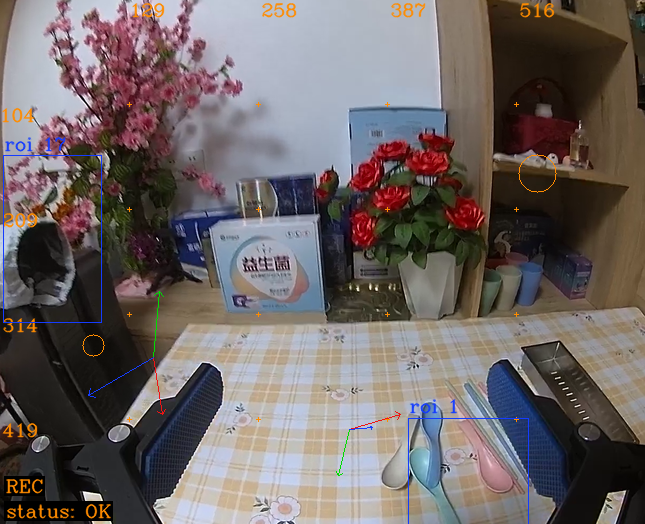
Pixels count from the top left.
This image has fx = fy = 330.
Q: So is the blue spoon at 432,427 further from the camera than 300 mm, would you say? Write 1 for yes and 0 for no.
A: 1
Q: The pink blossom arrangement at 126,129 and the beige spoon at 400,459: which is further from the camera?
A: the pink blossom arrangement
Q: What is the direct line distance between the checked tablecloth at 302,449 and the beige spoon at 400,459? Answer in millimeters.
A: 141 mm
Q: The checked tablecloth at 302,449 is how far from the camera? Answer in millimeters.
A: 417 mm
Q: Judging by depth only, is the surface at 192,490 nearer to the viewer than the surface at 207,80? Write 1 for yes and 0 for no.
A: 1
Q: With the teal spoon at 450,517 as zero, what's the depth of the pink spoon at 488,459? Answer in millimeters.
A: 67 mm
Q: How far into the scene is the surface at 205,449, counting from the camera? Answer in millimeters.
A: 415 mm
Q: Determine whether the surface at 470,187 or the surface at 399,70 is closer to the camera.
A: the surface at 470,187
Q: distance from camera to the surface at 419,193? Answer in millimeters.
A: 556 mm
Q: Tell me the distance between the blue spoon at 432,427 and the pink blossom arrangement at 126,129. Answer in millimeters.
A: 852 mm
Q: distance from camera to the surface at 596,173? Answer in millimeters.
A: 548 mm
